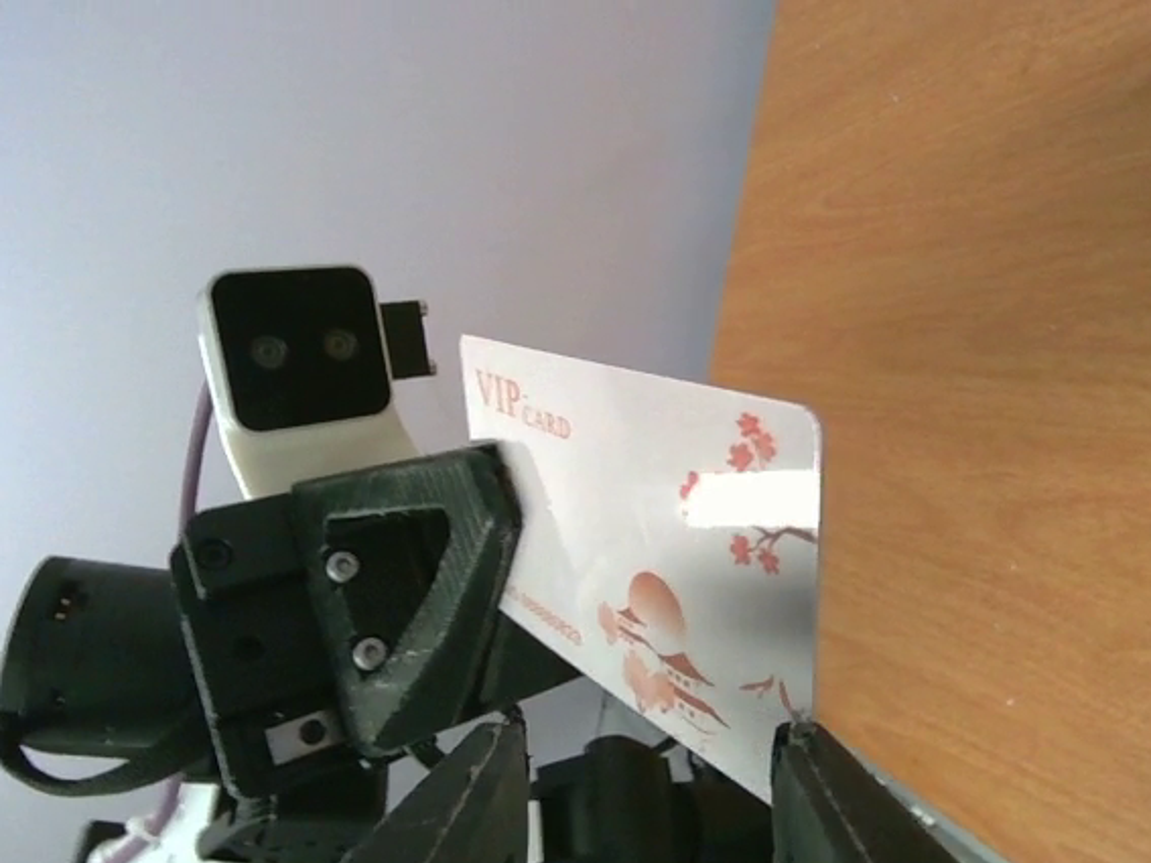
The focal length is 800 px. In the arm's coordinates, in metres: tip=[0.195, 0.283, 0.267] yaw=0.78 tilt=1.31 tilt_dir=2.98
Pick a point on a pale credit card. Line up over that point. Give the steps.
Pale credit card: pixel (670, 492)
Where the gripper would land: (739, 769)
Offset right in the picture ~ 0.008 m, after correcting for the viewing angle (in raw pixels, the point is left of the landing spot)
Offset up in the picture ~ 0.032 m
Picture right, in the arm's axes = (cos(yaw), sin(yaw)) = (cos(0.78), sin(0.78)) = (0.711, 0.703)
Picture up, in the arm's axes = (-sin(yaw), cos(yaw)) = (-0.703, 0.711)
Move = offset right * picture right + offset up * picture up = 0.008 * (0.711, 0.703) + 0.032 * (-0.703, 0.711) = (-0.017, 0.028) m
New position = tip + move = (0.195, 0.283) + (-0.017, 0.028) = (0.178, 0.311) m
Distance to move = sqrt((-0.017)**2 + 0.028**2) = 0.033 m
Lined up before moving (within 0.02 m)? 0.033 >= 0.02, so no
